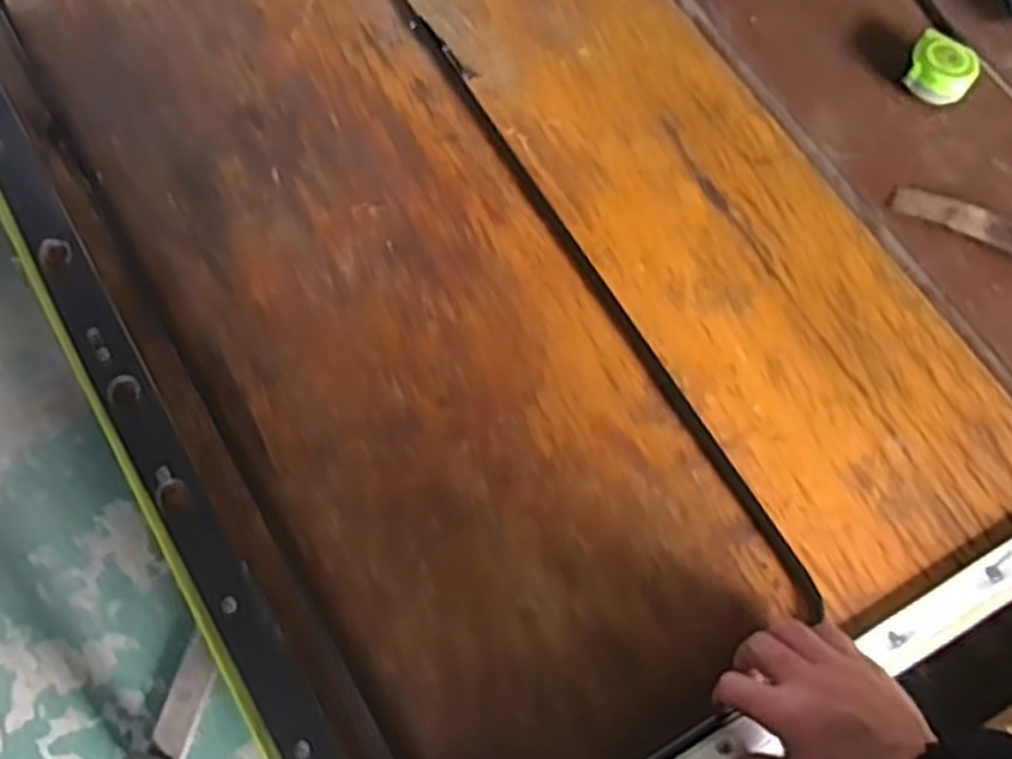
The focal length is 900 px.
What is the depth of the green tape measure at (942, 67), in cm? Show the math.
Endpoints: (911, 47), (977, 81)
True size: about 6.6 cm
Size in the image = sqrt((977 - 911)^2 + (81 - 47)^2) = 74 px
Depth = focal length * true size / size in the image = 900 * 6.6 / 74 = 80.3 cm
